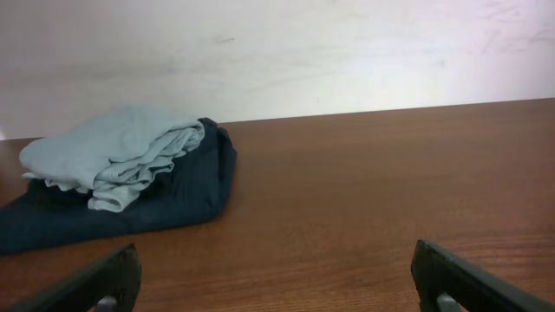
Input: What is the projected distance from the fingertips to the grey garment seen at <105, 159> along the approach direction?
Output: ~0.214 m
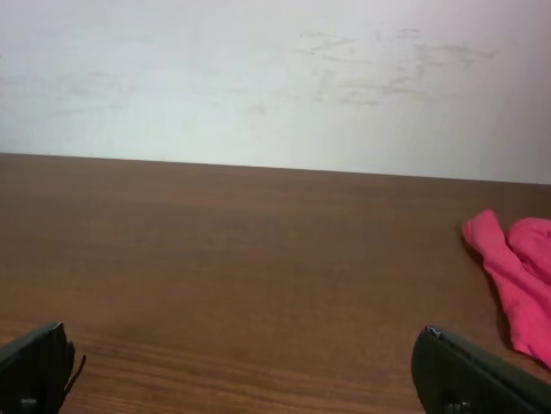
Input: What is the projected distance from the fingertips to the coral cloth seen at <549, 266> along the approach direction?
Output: ~0.235 m
